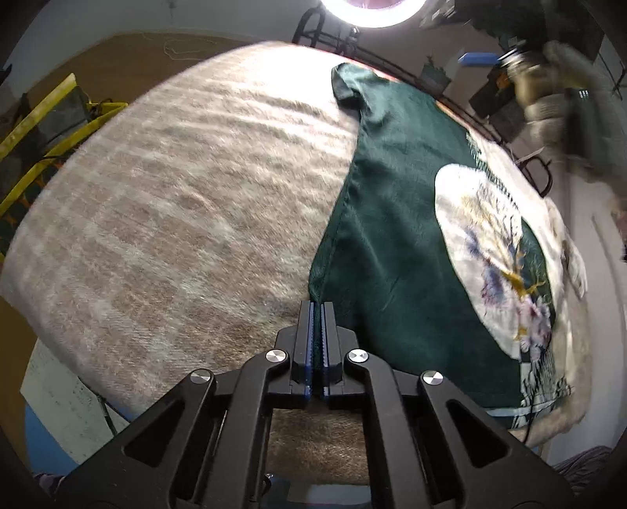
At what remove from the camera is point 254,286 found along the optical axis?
0.146 metres

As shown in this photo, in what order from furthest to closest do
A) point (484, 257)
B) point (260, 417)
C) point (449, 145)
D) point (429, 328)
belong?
point (449, 145) → point (484, 257) → point (429, 328) → point (260, 417)

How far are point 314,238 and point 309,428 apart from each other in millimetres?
127

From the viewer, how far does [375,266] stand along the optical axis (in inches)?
6.72

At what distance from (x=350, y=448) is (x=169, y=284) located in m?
0.151

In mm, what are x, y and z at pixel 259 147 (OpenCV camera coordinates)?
(-50, -99, 203)

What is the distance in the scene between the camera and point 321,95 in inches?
11.03

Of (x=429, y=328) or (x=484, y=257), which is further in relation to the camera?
(x=484, y=257)

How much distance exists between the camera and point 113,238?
129 millimetres

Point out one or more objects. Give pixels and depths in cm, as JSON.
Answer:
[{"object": "green T-shirt", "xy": [388, 243], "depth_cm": 18.5}]

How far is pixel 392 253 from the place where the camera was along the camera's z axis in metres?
0.182

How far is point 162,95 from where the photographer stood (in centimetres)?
21.1

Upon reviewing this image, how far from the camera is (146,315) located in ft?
0.386

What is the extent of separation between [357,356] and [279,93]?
1.008 feet

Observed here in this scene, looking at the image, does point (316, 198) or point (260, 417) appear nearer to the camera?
point (260, 417)

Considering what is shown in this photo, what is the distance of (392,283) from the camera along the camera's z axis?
16.8cm

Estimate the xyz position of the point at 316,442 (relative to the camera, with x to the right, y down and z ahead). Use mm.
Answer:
(2, 110, 109)

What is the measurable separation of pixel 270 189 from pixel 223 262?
0.232 feet
